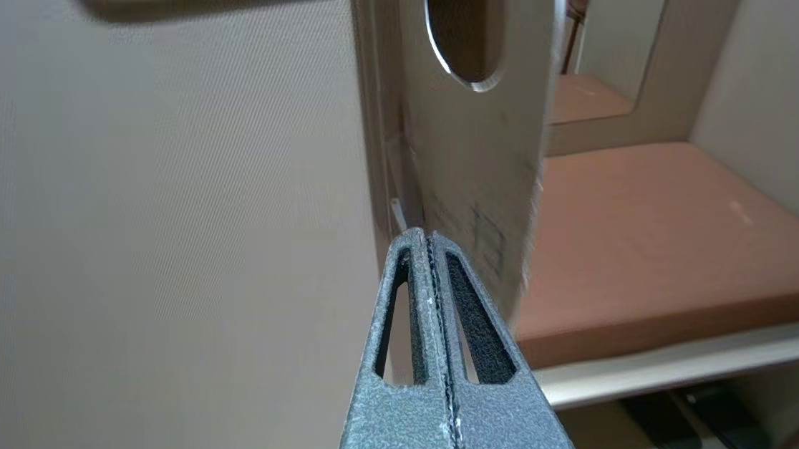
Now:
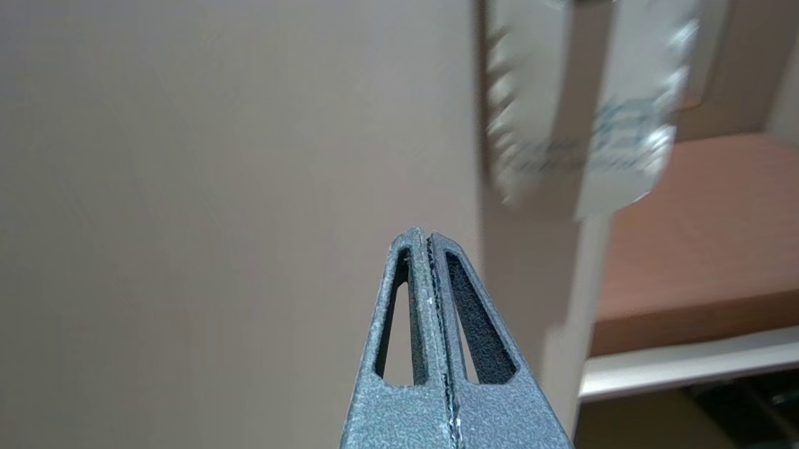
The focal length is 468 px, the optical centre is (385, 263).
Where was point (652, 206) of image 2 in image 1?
[582, 216]
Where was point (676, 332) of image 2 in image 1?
[599, 347]
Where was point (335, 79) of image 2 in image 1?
[194, 118]
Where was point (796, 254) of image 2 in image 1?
[711, 270]
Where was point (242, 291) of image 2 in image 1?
[108, 347]
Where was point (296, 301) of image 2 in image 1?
[176, 355]
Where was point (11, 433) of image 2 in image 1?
out of view
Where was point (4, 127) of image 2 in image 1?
out of view
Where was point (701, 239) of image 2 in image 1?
[626, 252]
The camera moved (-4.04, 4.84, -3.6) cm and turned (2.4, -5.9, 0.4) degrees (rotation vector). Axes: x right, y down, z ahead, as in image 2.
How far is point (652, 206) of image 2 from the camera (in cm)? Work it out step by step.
In image 1: (582, 216)
Lens distortion: small
With the camera's turn undone = (582, 216) rotated by (-2.4, 5.9, -0.4) degrees = (640, 232)
Parallax in y = 232 − 206 = 26 px
Pixels from centre = 232 − 263 = -31 px
Depth = (focal length × move down − pixels from centre × move ahead) ÷ parallax = (468 × 4.84 − (-31) × (-3.6)) ÷ 26 = (2265.12 − 111.6) ÷ 26 = 2153.52 ÷ 26 = 82.8 cm
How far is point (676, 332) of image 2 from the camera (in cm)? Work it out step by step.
In image 1: (599, 347)
Lens distortion: small
With the camera's turn undone = (599, 347) rotated by (-2.4, 5.9, -0.4) degrees = (663, 371)
Parallax in y = 371 − 332 = 39 px
Pixels from centre = 371 − 263 = 108 px
Depth = (focal length × move down − pixels from centre × move ahead) ÷ parallax = (468 × 4.84 − 108 × (-3.6)) ÷ 39 = (2265.12 − (-388.8)) ÷ 39 = 2653.92 ÷ 39 = 68.0 cm
